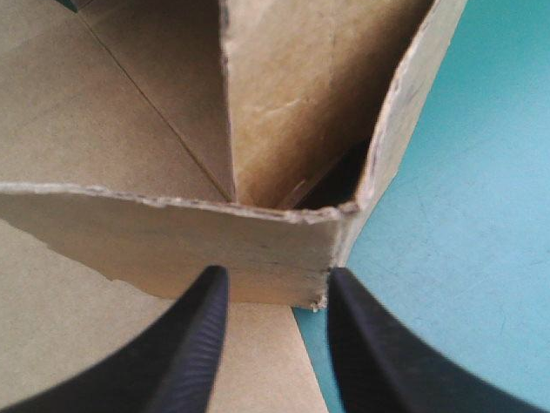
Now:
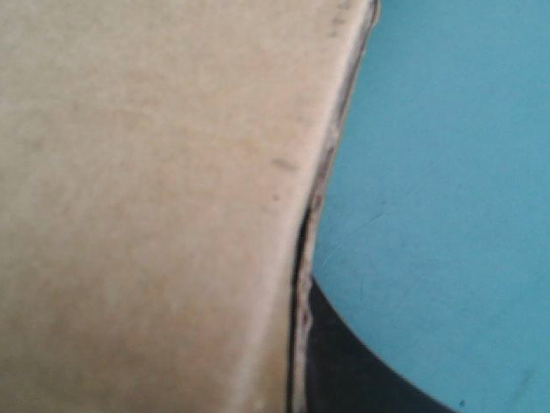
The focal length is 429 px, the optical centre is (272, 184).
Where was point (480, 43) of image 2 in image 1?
out of view
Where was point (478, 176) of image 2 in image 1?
out of view
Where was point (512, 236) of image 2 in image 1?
out of view
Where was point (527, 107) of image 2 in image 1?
out of view
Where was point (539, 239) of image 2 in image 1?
out of view
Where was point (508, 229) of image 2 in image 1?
out of view
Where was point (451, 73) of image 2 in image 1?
out of view
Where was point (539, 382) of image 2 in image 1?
out of view
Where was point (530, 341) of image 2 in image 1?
out of view
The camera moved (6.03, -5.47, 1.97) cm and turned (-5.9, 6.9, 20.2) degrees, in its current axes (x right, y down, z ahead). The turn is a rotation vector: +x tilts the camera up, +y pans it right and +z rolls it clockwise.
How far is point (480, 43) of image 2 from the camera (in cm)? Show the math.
Match in image 1: out of view, so can't triangulate
Depth: about 29.4 cm
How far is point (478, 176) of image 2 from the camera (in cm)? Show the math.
Match in image 1: out of view, so can't triangulate
Depth: about 26.8 cm
